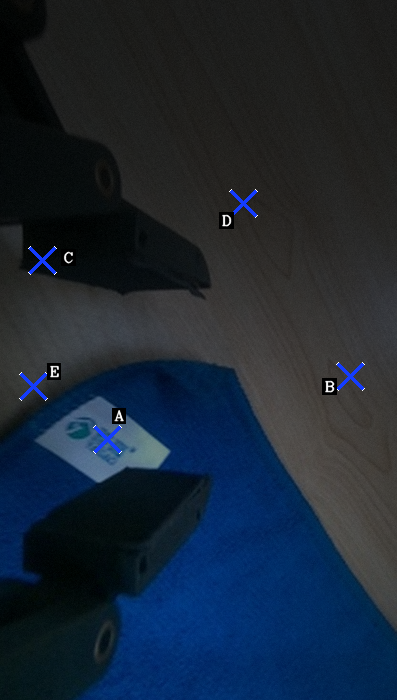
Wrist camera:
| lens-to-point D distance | 139 millimeters |
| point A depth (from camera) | 124 millimeters |
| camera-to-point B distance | 167 millimeters |
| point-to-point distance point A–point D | 88 millimeters |
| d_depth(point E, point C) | 43 millimeters |
